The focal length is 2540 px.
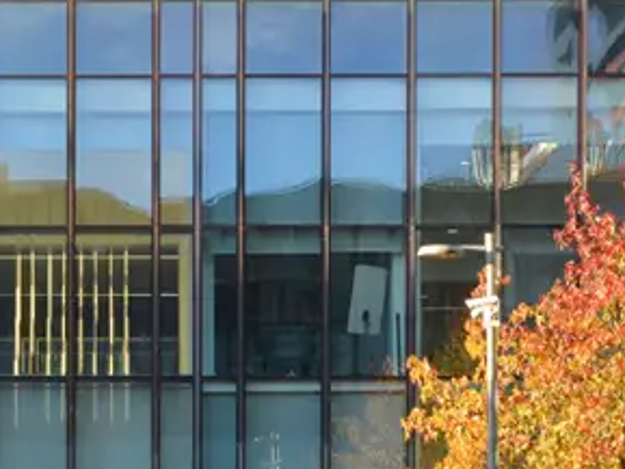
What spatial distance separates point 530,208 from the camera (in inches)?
1585

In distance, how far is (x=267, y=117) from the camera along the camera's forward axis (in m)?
40.5

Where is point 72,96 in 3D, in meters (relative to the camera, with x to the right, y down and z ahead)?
(-3.82, -2.21, 40.42)

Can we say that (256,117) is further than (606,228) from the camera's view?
Yes

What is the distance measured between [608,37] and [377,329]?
19.4 feet

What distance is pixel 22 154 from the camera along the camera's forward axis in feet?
132

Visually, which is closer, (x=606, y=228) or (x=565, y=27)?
(x=606, y=228)

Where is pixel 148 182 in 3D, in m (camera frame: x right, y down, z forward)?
(-2.60, -0.83, 40.30)

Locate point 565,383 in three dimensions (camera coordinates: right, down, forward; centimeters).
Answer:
(317, 188, 3232)

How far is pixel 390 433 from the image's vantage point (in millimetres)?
40027

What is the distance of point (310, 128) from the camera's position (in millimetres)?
40448

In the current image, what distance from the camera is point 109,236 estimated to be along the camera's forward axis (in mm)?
40228

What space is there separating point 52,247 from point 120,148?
191 cm

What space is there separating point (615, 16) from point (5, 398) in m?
11.4

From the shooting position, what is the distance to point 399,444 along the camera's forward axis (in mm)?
39878

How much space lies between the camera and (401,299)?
40377mm

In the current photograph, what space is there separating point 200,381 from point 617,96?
26.1 ft

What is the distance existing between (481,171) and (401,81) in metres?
1.91

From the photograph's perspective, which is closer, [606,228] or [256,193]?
[606,228]

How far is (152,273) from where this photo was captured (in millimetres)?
40334

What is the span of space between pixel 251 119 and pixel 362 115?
1.74 metres
